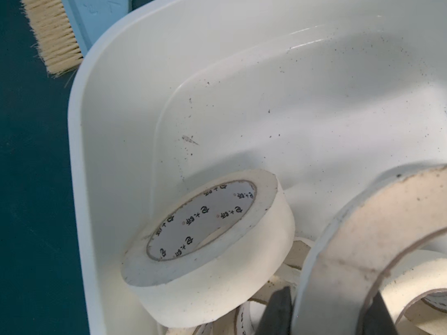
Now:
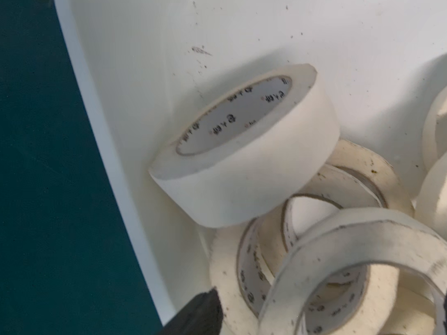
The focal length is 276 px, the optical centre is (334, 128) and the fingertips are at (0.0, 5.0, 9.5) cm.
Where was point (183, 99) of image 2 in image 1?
[166, 183]
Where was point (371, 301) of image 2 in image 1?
out of view
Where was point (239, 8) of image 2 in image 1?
[228, 107]
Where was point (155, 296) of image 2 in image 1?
out of view
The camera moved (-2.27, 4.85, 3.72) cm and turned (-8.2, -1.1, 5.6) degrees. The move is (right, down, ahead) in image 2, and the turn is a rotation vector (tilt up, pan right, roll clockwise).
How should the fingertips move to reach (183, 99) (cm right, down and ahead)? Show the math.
Same point in image 1: (166, 183)
Lens distortion: small, but non-square pixels can throw off triangulation
Depth ≈ 22.7 cm
Right of the camera = (x − centre x) × depth / focal length = (183 − 334) × 22.7 / 276 = -12.4 cm
Down from the camera = (y − centre y) × depth / focal length = (99 − 128) × 22.7 / 276 = -2.4 cm
From the fingertips = (right, down, depth) − fingertips = (-12.4, -2.4, 22.7) − (0.0, 5.0, 9.5) = (-12.4, -7.4, 13.2) cm
Between the fingers? no
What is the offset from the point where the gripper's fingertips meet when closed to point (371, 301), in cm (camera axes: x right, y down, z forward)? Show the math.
Same point in image 1: out of view, so can't triangulate
Depth ≈ 16.1 cm
Right of the camera ≈ 2.1 cm
Down from the camera ≈ 9.4 cm
From the fingertips = (right, down, depth) − fingertips = (2.1, 9.4, 16.1) − (0.0, 5.0, 9.5) = (2.1, 4.4, 6.6) cm
Between the fingers? no
